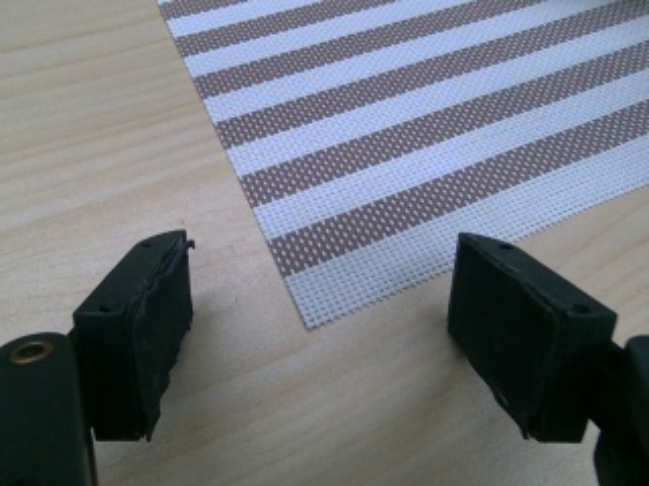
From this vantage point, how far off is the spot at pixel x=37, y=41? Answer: It's about 14.9 cm away.
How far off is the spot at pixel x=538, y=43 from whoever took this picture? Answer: 16.6 cm from the camera.
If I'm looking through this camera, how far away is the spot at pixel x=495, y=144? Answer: 14.0 cm.
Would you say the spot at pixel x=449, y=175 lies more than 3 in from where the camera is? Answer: Yes.
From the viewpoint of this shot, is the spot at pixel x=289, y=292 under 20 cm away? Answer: Yes.
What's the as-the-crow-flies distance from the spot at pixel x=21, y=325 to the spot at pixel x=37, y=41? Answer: About 11.0 cm apart.
